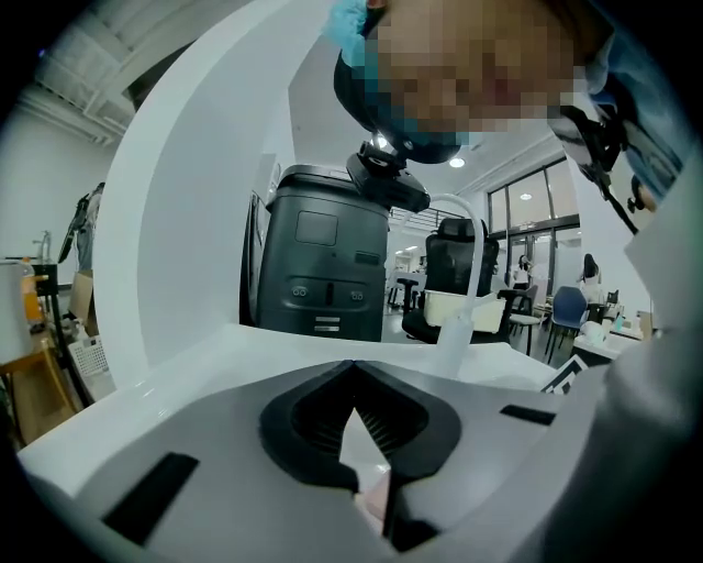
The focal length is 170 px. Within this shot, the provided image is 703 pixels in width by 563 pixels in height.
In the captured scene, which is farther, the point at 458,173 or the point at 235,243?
the point at 458,173

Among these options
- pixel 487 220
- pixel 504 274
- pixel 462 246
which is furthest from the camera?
pixel 487 220

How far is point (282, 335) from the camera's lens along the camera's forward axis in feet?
0.987

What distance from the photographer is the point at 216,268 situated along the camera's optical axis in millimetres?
250

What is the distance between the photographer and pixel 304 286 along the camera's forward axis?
60.0 centimetres

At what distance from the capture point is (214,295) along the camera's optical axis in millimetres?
250

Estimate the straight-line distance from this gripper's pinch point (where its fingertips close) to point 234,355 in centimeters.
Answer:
23.7

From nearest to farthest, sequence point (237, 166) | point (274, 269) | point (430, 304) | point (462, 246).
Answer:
point (237, 166)
point (274, 269)
point (430, 304)
point (462, 246)

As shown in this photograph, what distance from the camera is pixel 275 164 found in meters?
1.483

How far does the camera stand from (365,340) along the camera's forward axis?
0.699 meters

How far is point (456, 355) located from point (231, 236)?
47.0cm

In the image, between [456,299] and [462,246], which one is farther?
[462,246]

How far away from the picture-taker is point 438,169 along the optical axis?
460.6 centimetres

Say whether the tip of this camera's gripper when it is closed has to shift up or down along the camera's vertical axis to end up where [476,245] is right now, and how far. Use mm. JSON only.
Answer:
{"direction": "up", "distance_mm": 116}

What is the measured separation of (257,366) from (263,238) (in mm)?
914

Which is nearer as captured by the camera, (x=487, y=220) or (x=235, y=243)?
(x=235, y=243)

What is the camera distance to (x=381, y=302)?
2.396ft

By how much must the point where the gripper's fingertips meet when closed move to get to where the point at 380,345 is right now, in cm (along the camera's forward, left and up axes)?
(20.3, -4.8, -7.3)

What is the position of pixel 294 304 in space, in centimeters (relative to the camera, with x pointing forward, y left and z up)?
(59.5, 21.3, -8.3)

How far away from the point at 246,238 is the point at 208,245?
0.611 m

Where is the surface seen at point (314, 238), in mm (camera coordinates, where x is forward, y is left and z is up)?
(597, 140, 163)

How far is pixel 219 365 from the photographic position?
7.59 inches

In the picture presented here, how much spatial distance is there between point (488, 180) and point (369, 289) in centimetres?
641.4

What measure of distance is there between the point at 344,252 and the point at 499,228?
6354 millimetres

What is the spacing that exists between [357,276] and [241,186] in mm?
490

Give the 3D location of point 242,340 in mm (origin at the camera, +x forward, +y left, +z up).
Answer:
(262, 201, -107)

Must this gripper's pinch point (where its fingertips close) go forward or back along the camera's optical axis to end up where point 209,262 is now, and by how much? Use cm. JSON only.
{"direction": "forward", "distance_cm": 11.8}
